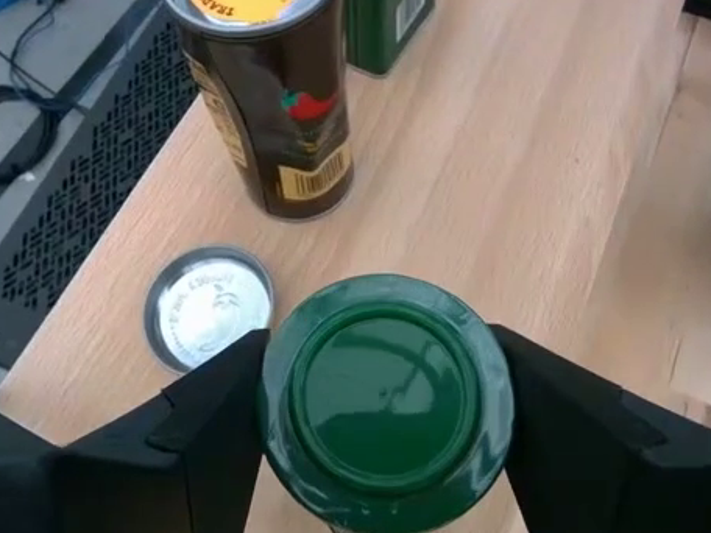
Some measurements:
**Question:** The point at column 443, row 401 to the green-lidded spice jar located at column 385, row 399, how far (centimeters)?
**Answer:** 0.9

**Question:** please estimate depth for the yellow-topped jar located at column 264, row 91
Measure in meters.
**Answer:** 0.140

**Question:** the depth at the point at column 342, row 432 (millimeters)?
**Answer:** 82

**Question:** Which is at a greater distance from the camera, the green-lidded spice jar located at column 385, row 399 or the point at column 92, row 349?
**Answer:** point at column 92, row 349

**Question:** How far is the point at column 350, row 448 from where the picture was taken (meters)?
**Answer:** 0.081

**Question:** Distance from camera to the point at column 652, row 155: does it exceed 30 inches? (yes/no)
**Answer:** No

